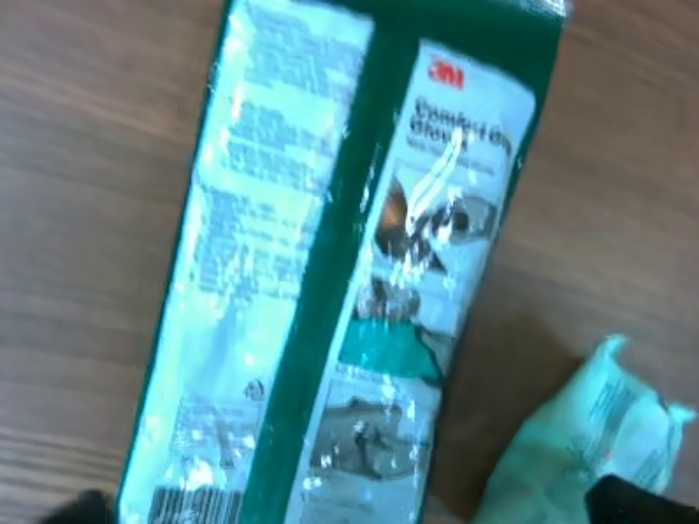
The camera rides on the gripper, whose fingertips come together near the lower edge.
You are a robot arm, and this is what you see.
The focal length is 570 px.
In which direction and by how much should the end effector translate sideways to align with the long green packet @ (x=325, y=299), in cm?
left: 1.4 cm
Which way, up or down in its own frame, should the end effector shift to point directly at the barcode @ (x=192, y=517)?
down
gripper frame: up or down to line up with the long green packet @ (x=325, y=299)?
down
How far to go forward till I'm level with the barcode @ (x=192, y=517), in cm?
approx. 9.8 cm
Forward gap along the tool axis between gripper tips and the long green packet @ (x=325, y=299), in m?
approx. 0.142 m
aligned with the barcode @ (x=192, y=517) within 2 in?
no
